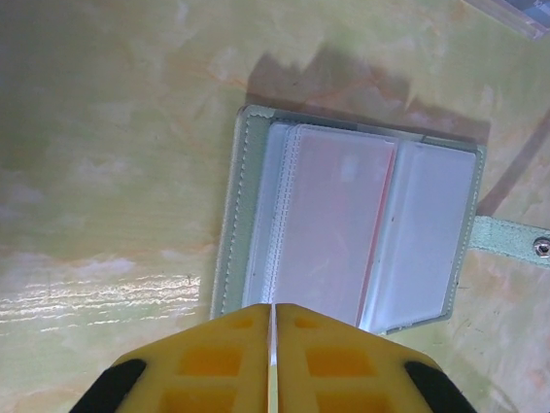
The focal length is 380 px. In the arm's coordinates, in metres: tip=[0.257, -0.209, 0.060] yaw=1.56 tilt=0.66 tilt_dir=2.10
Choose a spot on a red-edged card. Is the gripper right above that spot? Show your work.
Red-edged card: pixel (332, 228)
Going straight down, the gripper lands at: (198, 241)
Offset right in the image ≈ 0.054 m
Offset up in the image ≈ -0.001 m
Image right, in the arm's axes = (cos(yaw), sin(yaw)) = (cos(1.56), sin(1.56)) = (0.011, 1.000)
Image up, in the arm's axes = (-sin(yaw), cos(yaw)) = (-1.000, 0.011)
Move = offset right · image right + offset up · image up = 0.054 · (0.011, 1.000) + (-0.001) · (-1.000, 0.011) = (0.002, 0.054) m
Target = tip + move = (0.257, -0.209) + (0.002, 0.054) = (0.259, -0.155) m
Length of the move = √(0.002² + 0.054²) = 0.054 m
Lined up (within 0.02 m)? 0.054 ≥ 0.02, so no
